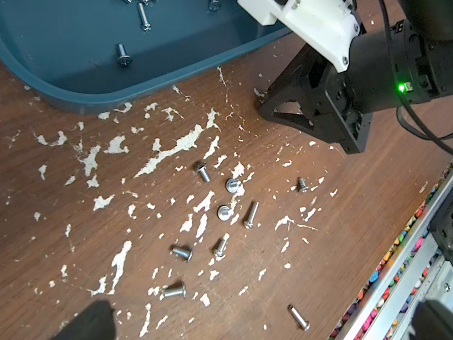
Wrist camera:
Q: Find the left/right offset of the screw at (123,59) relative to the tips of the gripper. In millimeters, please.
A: left by 109
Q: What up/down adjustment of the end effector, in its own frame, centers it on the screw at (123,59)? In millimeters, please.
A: up by 28
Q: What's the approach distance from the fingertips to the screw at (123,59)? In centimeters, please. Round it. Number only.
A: 19
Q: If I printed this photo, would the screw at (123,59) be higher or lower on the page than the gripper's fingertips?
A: higher
